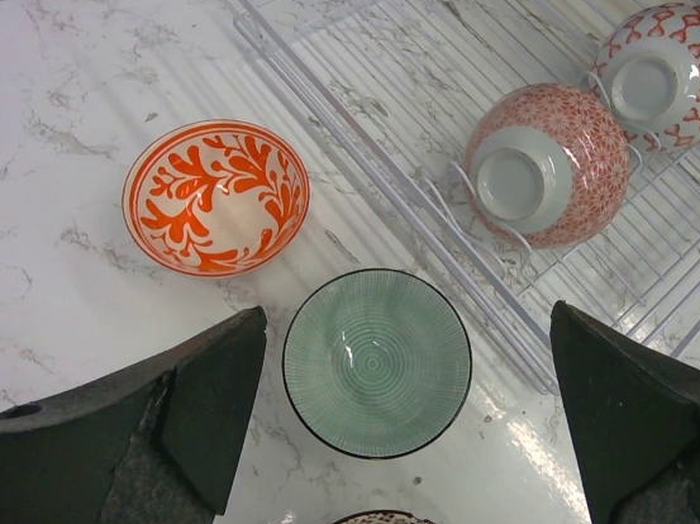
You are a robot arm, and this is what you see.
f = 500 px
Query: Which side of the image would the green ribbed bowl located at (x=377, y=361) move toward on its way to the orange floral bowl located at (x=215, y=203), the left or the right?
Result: left
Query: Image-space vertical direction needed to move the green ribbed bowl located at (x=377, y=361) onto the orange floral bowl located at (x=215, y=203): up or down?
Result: up
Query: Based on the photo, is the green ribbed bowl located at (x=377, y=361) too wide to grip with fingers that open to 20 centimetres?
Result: no
